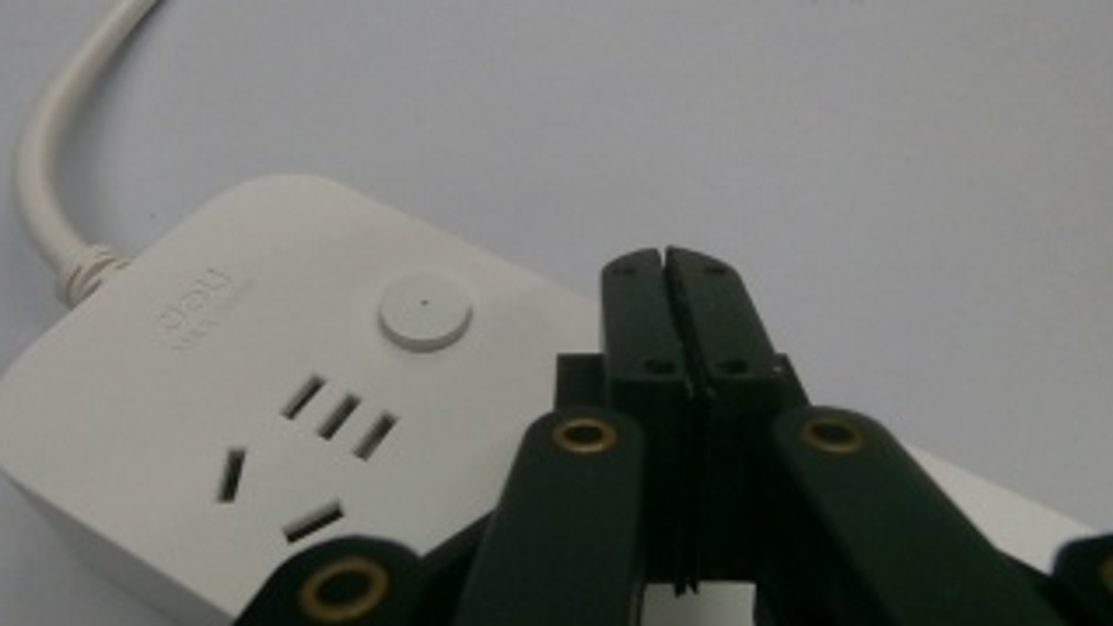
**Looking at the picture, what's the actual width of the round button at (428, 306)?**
About 0.014 m, judging by the image.

